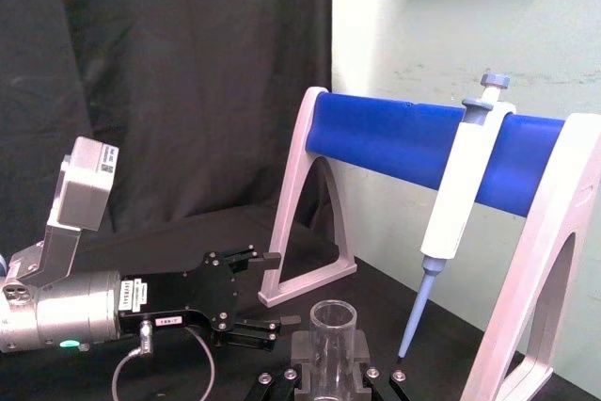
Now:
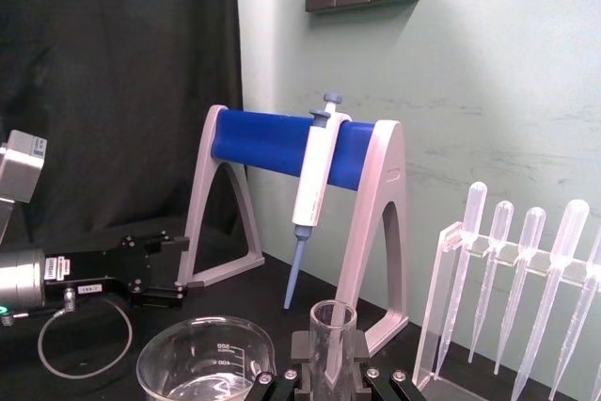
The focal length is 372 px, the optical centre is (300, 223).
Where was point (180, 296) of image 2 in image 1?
[272, 336]
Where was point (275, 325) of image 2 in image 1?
[376, 359]
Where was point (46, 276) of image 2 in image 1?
[121, 305]
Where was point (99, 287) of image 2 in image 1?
[178, 319]
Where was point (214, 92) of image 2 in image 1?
[301, 67]
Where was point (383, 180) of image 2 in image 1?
[573, 205]
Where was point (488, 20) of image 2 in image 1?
out of view
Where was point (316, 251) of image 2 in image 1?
[405, 247]
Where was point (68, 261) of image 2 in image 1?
[145, 285]
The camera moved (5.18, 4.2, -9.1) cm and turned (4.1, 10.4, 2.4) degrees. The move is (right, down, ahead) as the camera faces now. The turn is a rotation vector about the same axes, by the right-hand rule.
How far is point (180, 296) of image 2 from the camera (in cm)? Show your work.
In image 1: (272, 336)
Lens distortion: small
With the camera's turn undone = (272, 336) rotated by (-4.1, -10.4, -2.4) degrees = (206, 372)
Disparity in y = 372 - 296 = 76 px
Pixels from centre = 372 - 223 = 149 px
Depth = (focal length * move down - pixels from centre * move ahead) / disparity = (372 * 4.2 - 149 * (-9.1)) / 76 = (1562.4 - (-1355.9)) / 76 = 2918.3 / 76 = 38.4 cm
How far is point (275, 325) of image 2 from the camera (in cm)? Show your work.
In image 1: (376, 359)
Lens distortion: small
With the camera's turn undone = (376, 359) rotated by (-4.1, -10.4, -2.4) degrees = (315, 385)
Disparity in y = 385 - 325 = 60 px
Pixels from centre = 385 - 223 = 162 px
Depth = (focal length * move down - pixels from centre * move ahead) / disparity = (372 * 4.2 - 162 * (-9.1)) / 60 = (1562.4 - (-1474.2)) / 60 = 3036.6 / 60 = 50.6 cm
